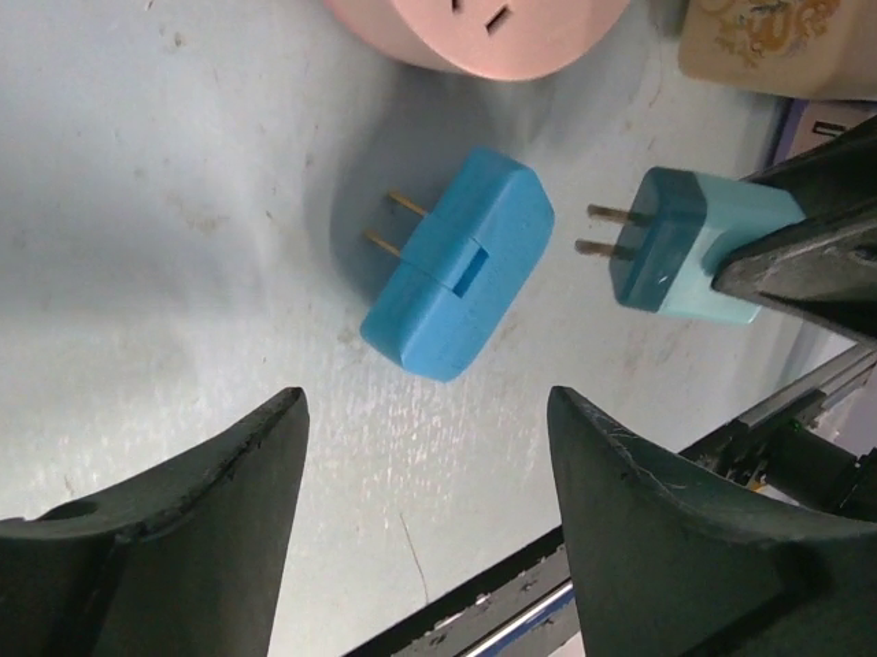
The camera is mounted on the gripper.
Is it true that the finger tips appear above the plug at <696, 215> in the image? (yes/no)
no
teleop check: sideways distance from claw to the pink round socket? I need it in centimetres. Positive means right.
1.7
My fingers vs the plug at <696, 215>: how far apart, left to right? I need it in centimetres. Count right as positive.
7.5
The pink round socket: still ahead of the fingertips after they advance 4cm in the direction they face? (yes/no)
yes
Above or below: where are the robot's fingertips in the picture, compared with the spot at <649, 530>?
above
